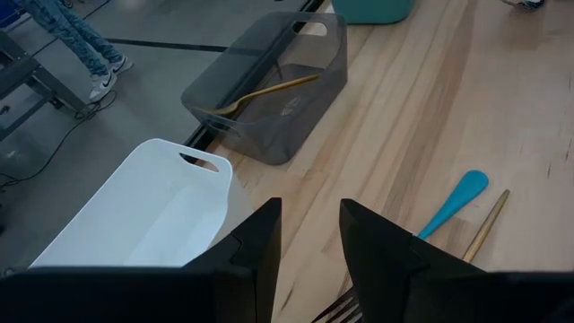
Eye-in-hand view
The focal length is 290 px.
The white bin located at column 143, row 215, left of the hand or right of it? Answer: Left
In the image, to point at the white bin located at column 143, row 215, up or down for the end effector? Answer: Down
